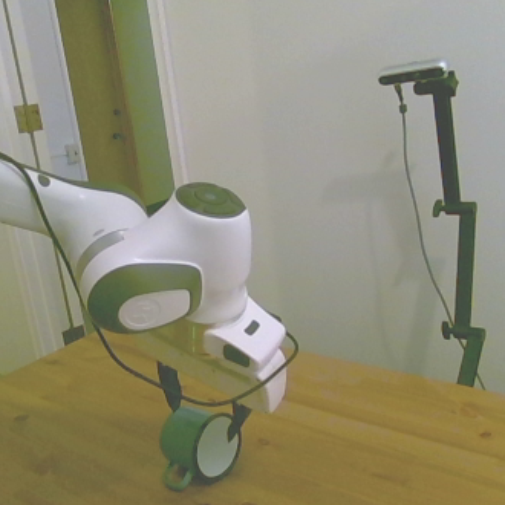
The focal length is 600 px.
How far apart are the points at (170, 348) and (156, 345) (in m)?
0.02
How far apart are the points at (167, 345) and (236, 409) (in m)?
0.11
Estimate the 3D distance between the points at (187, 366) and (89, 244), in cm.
21.6
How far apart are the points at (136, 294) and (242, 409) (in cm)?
24.7
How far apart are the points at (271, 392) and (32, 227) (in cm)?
30.6
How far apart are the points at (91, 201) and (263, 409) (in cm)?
29.9
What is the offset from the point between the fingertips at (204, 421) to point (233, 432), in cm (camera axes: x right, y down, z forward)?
3.7, 0.1, -4.3
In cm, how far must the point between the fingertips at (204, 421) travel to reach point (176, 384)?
6.5
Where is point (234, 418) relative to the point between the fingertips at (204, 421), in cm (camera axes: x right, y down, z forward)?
3.9, -2.1, -6.0
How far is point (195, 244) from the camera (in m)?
0.56
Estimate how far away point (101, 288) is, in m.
0.55
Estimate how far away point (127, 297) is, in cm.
54.4
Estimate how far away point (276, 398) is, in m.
0.67
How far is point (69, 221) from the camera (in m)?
0.62
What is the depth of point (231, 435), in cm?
75.4
